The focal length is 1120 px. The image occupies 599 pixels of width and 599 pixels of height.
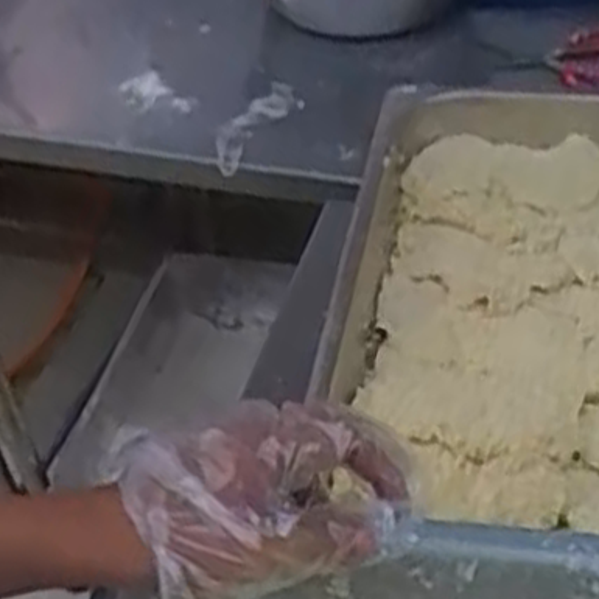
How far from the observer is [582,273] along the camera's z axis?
816 mm

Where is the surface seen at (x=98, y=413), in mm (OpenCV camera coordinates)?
(-291, 165, 1630)

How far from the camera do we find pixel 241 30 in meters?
1.160

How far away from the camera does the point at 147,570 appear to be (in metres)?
0.467

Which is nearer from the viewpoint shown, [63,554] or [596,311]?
[63,554]

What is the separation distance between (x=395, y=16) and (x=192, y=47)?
24.7cm

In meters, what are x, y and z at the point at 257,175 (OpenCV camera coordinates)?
(-0.036, -0.107, 0.978)

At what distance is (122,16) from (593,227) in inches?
24.33

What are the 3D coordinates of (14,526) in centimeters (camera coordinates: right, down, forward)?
(-11.9, 9.5, 46.8)

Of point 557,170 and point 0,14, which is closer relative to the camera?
point 557,170

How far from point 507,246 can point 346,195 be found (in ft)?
0.513

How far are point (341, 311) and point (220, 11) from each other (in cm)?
52.1

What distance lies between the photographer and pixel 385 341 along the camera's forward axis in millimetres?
792

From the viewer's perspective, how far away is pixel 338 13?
1.110 meters

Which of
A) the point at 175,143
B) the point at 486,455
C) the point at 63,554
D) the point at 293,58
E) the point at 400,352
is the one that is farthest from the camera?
the point at 293,58

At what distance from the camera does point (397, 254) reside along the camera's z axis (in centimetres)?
85.3

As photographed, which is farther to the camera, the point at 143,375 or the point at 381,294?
the point at 143,375

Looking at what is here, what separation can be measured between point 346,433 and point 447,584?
0.087 meters

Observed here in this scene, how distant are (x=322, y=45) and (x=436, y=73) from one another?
0.170 metres

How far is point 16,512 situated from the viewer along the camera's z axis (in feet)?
1.549

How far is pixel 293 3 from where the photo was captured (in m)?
1.159

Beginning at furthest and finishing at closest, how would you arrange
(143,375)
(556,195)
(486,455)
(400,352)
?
(143,375) → (556,195) → (400,352) → (486,455)

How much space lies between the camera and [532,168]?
92.9cm
